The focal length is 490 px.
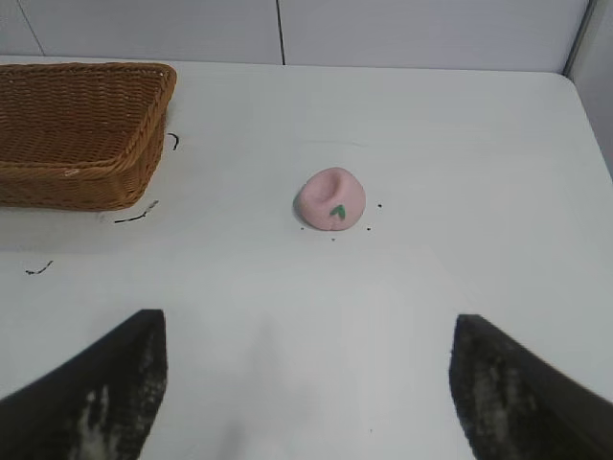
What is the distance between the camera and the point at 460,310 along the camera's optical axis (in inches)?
16.47

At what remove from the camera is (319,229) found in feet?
1.60

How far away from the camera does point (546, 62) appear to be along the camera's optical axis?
66.5 centimetres

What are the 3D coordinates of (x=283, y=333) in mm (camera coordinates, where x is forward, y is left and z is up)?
(409, 21, -96)

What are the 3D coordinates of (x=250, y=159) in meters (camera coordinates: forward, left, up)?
(0.568, 0.068, 0.069)

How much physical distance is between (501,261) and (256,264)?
0.23 metres

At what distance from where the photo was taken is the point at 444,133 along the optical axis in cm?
59.0

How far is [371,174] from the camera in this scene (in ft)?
1.78

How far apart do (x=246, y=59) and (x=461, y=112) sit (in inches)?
12.40

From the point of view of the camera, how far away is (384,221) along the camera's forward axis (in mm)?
492

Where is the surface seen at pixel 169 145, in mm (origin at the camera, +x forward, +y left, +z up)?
(591, 169, 89)

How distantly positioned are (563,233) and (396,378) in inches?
9.00

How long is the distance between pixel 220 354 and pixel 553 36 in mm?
570

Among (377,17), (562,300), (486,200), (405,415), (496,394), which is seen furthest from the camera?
(377,17)

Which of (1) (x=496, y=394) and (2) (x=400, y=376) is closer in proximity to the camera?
(1) (x=496, y=394)

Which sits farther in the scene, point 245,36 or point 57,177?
point 245,36

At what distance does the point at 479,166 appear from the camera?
0.55 m

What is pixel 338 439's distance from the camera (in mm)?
349

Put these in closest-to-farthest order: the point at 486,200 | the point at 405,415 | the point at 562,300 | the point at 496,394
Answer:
the point at 496,394
the point at 405,415
the point at 562,300
the point at 486,200

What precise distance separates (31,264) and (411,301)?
35.7cm

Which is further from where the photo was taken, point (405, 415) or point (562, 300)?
point (562, 300)

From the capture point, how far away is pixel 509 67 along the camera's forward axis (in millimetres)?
677

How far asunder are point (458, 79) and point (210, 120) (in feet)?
1.11
